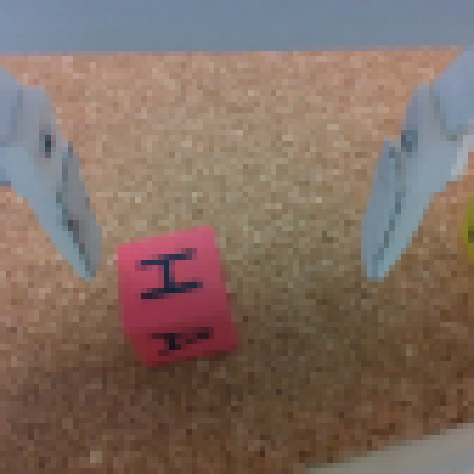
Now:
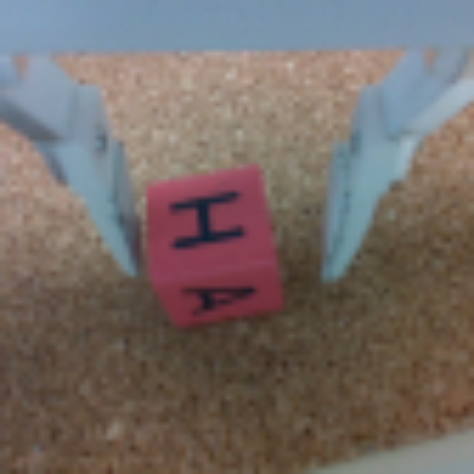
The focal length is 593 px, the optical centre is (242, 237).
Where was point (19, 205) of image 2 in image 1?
[2, 262]
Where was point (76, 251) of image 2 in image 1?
[54, 301]
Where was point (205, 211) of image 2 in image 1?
[168, 267]
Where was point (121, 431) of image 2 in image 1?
[100, 459]
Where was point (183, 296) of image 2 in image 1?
[150, 339]
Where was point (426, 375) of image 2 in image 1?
[358, 399]
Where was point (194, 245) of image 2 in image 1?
[160, 296]
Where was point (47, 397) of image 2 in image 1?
[34, 432]
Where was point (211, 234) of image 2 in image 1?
[173, 286]
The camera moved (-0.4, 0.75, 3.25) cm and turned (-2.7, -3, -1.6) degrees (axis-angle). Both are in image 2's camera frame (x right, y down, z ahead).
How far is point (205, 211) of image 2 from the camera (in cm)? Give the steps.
Same point in image 1: (168, 267)
Lens distortion: small
Corrected for the turn = (168, 267) rotated by (2.7, 3, 1.6) degrees = (199, 237)
Shift in y = 237 - 211 = 26 px
Pixels from centre = 237 - 237 = 0 px
Depth = (focal length · move down - pixels from centre · move ahead) / shift = (593 · 0.75 - 0 · 3.25) / 26 = (444.75 - 0) / 26 = 444.75 / 26 = 17.1 cm
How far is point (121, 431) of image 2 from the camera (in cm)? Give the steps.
Same point in image 1: (100, 459)
Lens distortion: small
Corrected for the turn = (100, 459) rotated by (2.7, 3, 1.6) degrees = (129, 422)
Shift in y = 422 - 431 = -9 px, too small to triangulate
Estimated depth ≈ 17.3 cm
